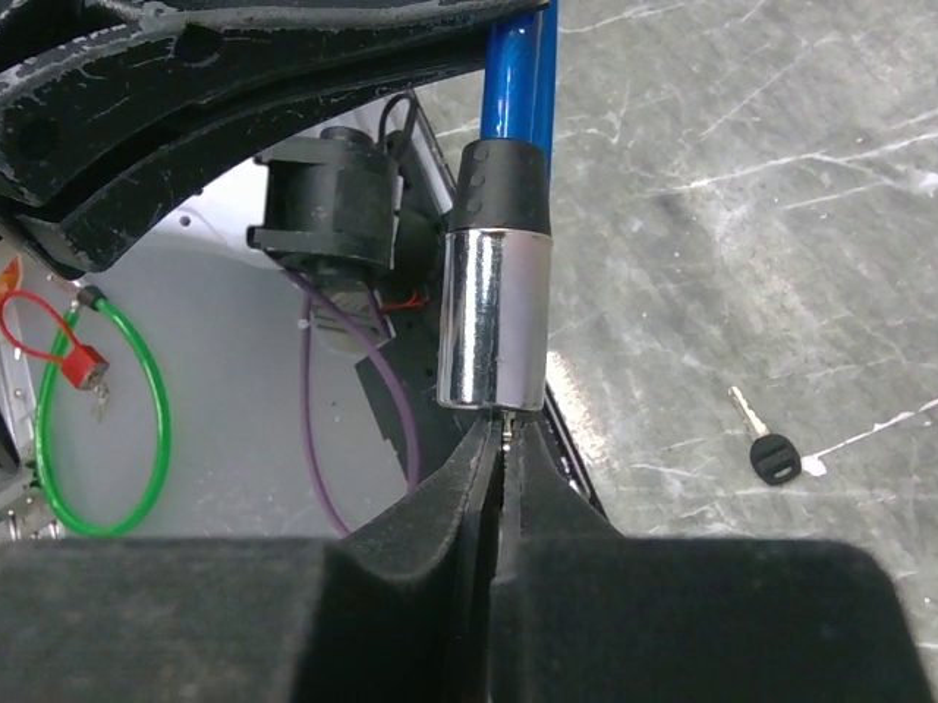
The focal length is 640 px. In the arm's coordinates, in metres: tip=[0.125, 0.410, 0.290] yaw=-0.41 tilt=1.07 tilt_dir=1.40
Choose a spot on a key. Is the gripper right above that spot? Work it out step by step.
Key: at (773, 453)
Where the gripper would land: (700, 439)
Error right in the picture ≈ 0.043 m
Error up in the picture ≈ -0.009 m
Picture right, in the arm's axes = (cos(yaw), sin(yaw)) = (cos(-0.41), sin(-0.41)) = (0.917, -0.399)
Picture up, in the arm's axes = (-sin(yaw), cos(yaw)) = (0.399, 0.917)
Move = error right * picture right + error up * picture up = 0.043 * (0.917, -0.399) + (-0.009) * (0.399, 0.917) = (0.036, -0.025) m
Goal = tip + move = (0.125, 0.410) + (0.036, -0.025) = (0.161, 0.385) m
Length of the move = sqrt(0.036^2 + (-0.025)^2) = 0.044 m
Lined up (within 0.02 m)? 0.044 >= 0.02, so no
